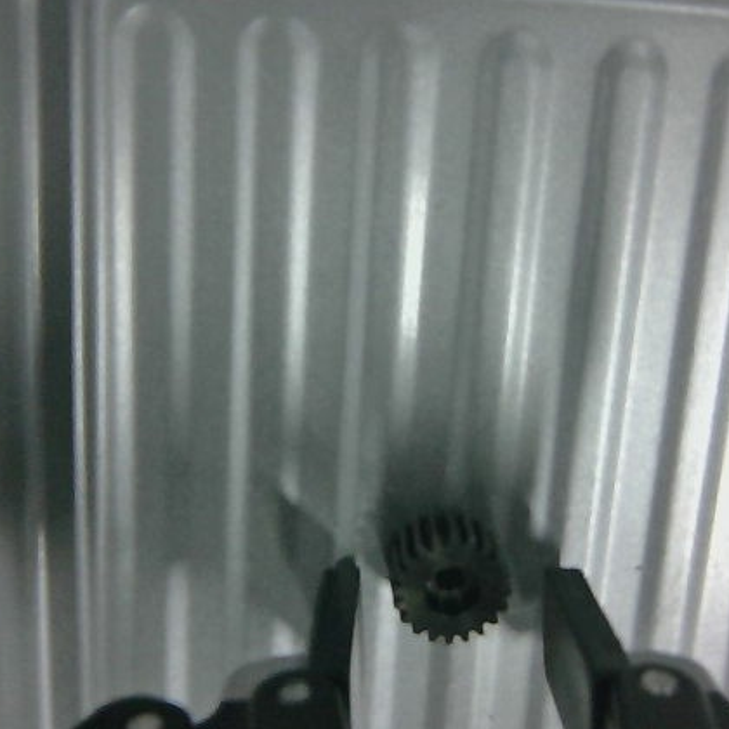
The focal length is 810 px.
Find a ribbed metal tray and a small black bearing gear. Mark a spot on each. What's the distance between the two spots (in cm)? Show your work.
Ribbed metal tray: pixel (351, 214), depth ≈ 14.2 cm
Small black bearing gear: pixel (448, 577), depth ≈ 14.9 cm
Difference across the image ≈ 6.8 cm
Depth difference = 14.9 - 14.2 = 0.7 cm
Straight-line distance = √(difference across the image² + depth difference²) = √(6.8² + 0.7²) = 6.8 cm
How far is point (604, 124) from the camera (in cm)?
14.1
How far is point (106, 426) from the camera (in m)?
0.147
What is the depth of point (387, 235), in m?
0.143
